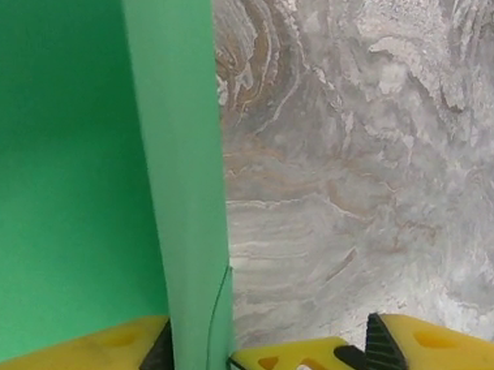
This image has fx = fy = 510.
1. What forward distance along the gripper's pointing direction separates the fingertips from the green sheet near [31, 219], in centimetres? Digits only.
3.3
